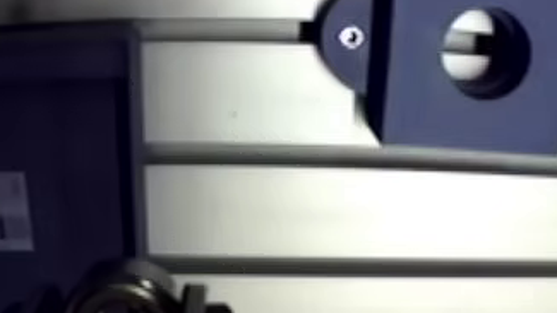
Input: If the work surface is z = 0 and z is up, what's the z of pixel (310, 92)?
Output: 0.0 centimetres.
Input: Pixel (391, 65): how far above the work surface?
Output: 2.6 centimetres.
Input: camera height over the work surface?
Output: 25.0 centimetres.
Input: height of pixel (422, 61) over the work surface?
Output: 2.6 centimetres.
